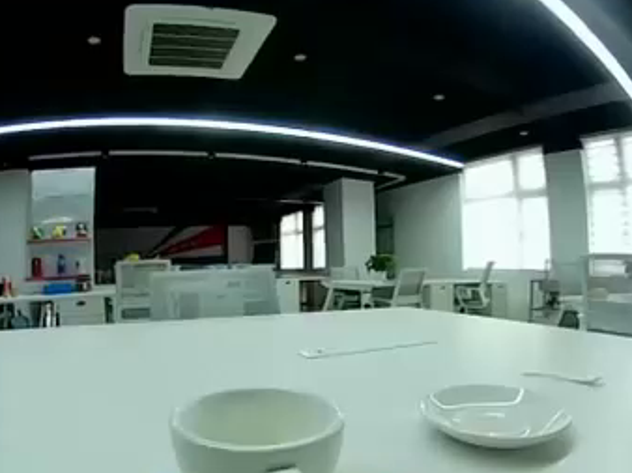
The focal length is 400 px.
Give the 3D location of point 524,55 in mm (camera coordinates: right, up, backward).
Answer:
(1788, 1597, -2764)

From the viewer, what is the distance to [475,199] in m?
5.709

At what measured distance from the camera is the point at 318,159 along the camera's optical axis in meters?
5.796

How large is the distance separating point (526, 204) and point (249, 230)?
398.8 cm

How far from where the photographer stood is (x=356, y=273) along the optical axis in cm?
528.2

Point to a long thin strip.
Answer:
(371, 350)

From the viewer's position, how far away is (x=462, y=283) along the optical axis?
4.644m

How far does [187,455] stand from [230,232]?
5569 millimetres

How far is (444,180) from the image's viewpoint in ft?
20.164

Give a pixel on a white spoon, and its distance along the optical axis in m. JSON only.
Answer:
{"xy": [560, 376], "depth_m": 0.455}

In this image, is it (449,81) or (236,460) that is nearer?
(236,460)

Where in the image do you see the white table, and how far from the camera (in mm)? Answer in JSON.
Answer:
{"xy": [6, 425], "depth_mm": 262}

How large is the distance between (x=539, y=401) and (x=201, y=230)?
5.431 m

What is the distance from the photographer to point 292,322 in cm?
104.3

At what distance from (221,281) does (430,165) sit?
205.40 inches

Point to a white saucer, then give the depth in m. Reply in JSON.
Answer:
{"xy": [498, 415], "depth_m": 0.334}

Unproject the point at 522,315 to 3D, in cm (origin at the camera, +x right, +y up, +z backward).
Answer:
(283.1, -92.2, -476.6)

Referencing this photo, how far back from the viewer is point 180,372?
20.00 inches

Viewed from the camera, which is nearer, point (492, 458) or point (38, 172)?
point (492, 458)

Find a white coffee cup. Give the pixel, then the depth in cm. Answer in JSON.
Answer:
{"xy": [257, 455], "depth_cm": 15.7}

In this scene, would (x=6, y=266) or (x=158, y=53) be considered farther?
(x=6, y=266)

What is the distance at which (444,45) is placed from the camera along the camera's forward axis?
9.211ft
